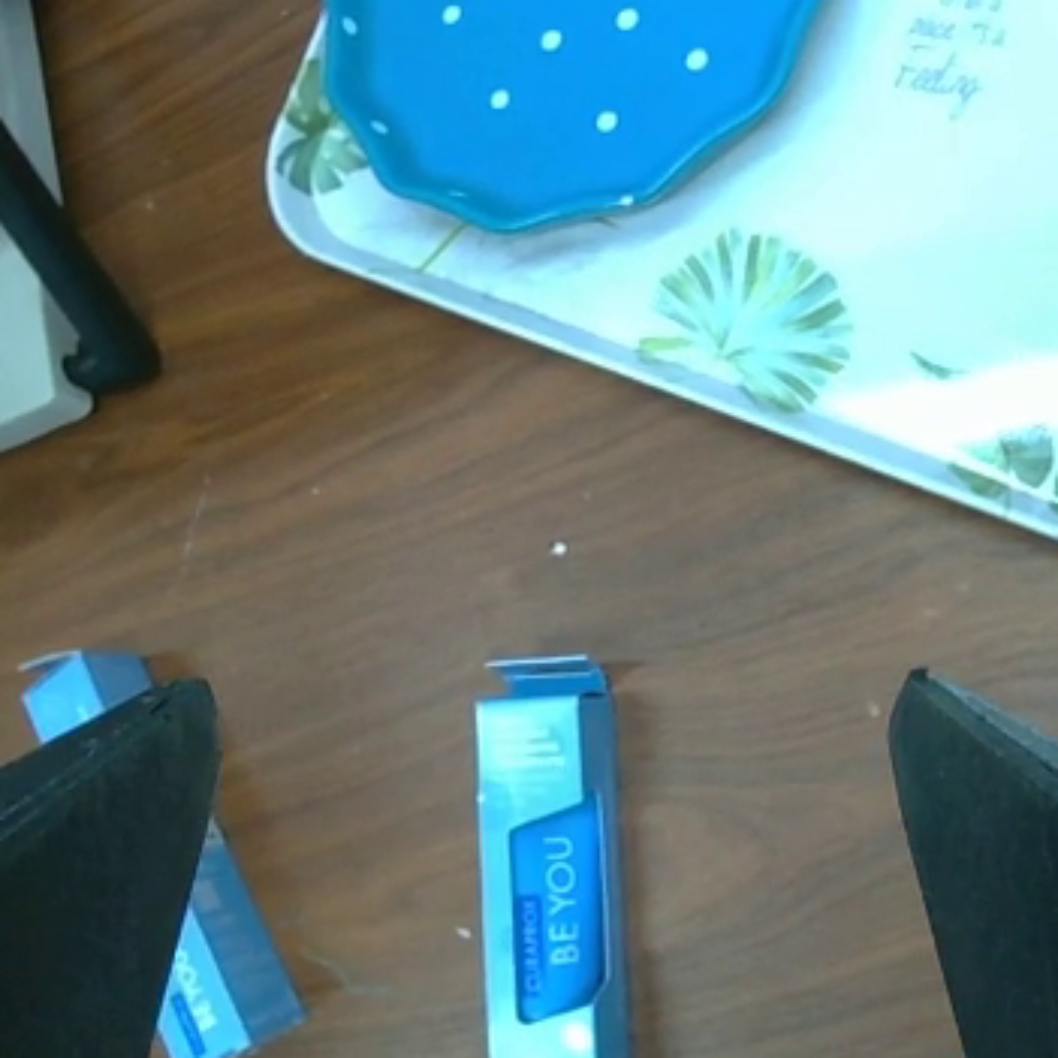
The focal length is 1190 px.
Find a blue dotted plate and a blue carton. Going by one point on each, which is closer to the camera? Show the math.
Blue dotted plate: pixel (574, 1), depth: about 42.5 cm
Blue carton: pixel (547, 736), depth: about 38.1 cm
Compare the depths: 38.1 < 42.5
Closer: blue carton
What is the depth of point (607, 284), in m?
0.419
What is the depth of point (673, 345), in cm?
40.9
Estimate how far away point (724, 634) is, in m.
0.398
